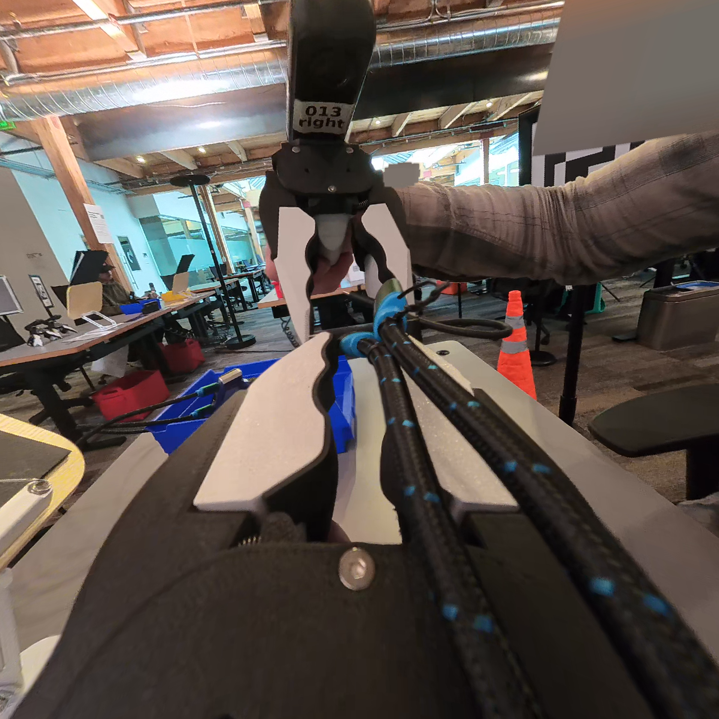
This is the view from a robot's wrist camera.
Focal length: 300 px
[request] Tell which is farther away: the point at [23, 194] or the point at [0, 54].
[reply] The point at [23, 194]
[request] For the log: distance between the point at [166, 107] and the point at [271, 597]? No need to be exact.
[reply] 500 cm
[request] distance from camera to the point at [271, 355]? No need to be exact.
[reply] 335 cm
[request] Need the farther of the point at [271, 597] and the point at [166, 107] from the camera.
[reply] The point at [166, 107]
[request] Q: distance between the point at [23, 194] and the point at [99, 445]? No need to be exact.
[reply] 550 cm
